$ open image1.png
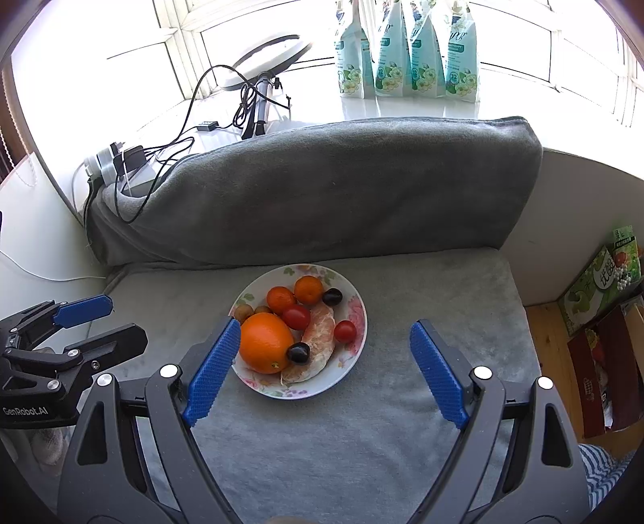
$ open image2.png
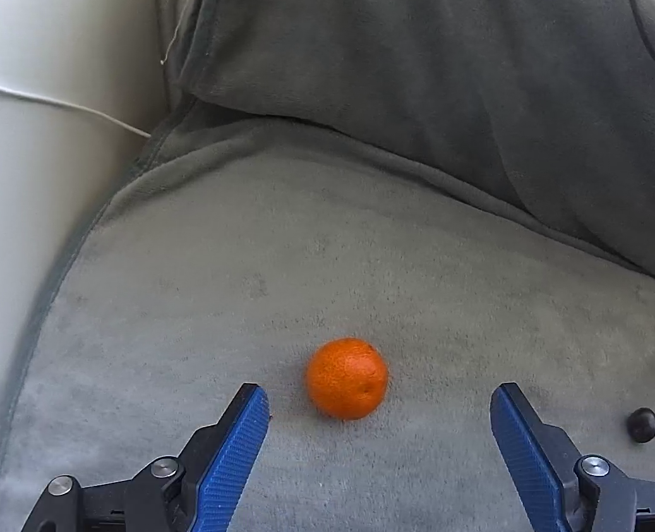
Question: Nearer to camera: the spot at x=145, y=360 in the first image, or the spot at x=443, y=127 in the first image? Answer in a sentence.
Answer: The spot at x=443, y=127 in the first image is closest.

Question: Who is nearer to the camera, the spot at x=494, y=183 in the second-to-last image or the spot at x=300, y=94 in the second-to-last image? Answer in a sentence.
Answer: The spot at x=494, y=183 in the second-to-last image is nearer the lens.

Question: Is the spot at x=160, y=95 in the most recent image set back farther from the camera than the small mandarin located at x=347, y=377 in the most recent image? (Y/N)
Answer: Y

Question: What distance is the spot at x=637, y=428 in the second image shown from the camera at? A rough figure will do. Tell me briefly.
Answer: Maybe 17 cm.

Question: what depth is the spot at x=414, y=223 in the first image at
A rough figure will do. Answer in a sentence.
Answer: The camera is 31 cm from the spot at x=414, y=223 in the first image.

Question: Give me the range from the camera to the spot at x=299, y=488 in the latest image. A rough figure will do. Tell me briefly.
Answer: Approximately 16 cm.

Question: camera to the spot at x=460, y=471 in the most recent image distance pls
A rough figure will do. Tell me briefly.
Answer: Approximately 17 cm.

